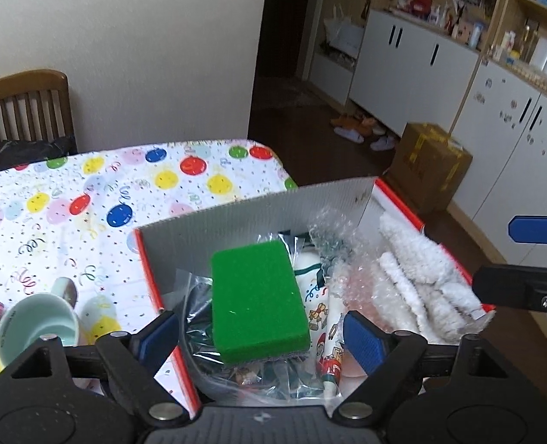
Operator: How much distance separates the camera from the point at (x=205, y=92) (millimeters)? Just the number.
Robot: 1190
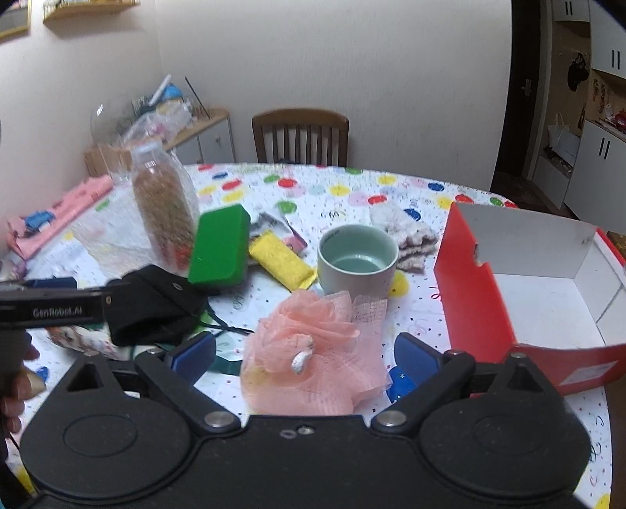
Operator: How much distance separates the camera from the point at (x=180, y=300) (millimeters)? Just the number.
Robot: 318
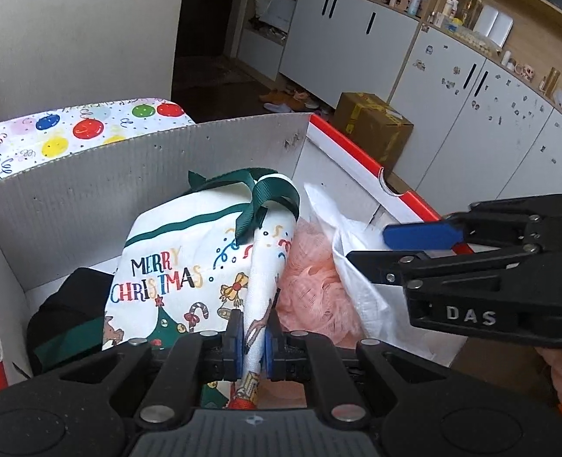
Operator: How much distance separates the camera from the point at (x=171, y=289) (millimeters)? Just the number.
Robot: 180
